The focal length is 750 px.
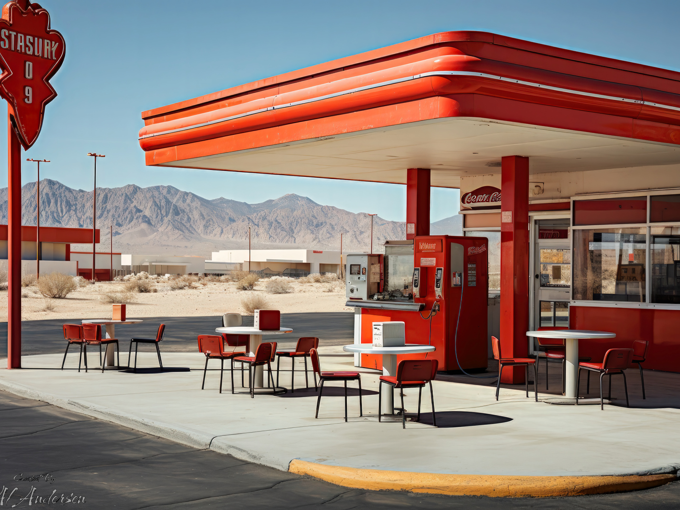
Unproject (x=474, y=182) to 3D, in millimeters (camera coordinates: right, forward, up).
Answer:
(2814, 15672, 1501)

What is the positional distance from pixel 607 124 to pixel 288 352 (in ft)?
18.1

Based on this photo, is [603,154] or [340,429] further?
[603,154]

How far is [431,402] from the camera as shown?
8.82 meters

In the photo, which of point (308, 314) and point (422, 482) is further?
point (308, 314)

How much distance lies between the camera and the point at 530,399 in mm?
10292

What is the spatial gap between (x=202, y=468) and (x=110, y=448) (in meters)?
1.28

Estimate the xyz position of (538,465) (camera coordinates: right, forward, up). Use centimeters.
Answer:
(170, 642, -180)

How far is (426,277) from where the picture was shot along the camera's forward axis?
41.9 ft

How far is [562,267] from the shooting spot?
49.9 feet

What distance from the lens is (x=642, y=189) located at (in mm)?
13073

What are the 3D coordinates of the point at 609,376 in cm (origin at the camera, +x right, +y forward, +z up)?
(369, 1026, -166)

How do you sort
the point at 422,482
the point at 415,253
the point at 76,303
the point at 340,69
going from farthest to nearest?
the point at 76,303, the point at 415,253, the point at 340,69, the point at 422,482

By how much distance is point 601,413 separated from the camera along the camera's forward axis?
9178 millimetres

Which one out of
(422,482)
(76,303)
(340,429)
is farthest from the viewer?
(76,303)

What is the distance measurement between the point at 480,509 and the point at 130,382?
24.9 feet

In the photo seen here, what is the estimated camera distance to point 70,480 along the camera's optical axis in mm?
6227

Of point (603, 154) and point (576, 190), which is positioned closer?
point (603, 154)

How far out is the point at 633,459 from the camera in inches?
263

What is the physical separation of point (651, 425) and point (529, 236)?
7399 mm

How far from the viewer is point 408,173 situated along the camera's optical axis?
1445 cm

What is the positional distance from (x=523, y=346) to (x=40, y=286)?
125ft

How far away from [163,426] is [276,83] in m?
5.29
